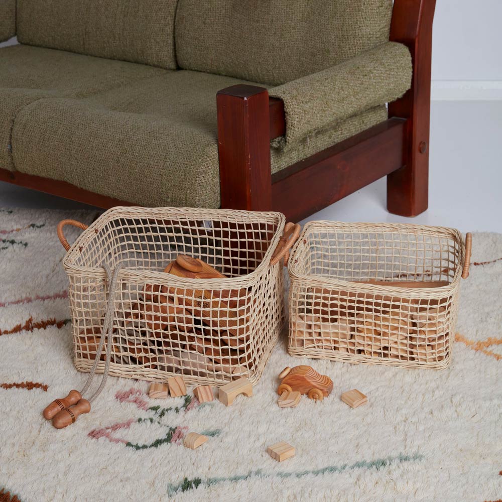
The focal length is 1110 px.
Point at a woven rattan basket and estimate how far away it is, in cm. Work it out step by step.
Pixel: (172, 301)
Edges: (70, 289), (281, 293)
Apparent span = √((281 - 70)² + (293 - 289)²) = 211 px
Actual span ≈ 40.6 cm
Depth = focal length × actual span / apparent span = 1110 × 40.6 / 211 = 213.6 cm
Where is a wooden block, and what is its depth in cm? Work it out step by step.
Pixel: (235, 390)
Edges: (218, 398), (250, 383)
Apparent span = √((250 - 218)² + (398 - 383)²) = 35 px
Actual span ≈ 6.6 cm
Depth = focal length × actual span / apparent span = 1110 × 6.6 / 35 = 209.3 cm
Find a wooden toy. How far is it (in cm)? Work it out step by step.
Pixel: (305, 382)
Edges: (279, 376), (332, 388)
Apparent span = √((332 - 279)² + (388 - 376)²) = 54 px
Actual span ≈ 10.0 cm
Depth = focal length × actual span / apparent span = 1110 × 10.0 / 54 = 205.6 cm
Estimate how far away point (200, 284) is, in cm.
202.1
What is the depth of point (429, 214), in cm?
287.1
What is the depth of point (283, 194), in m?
2.422
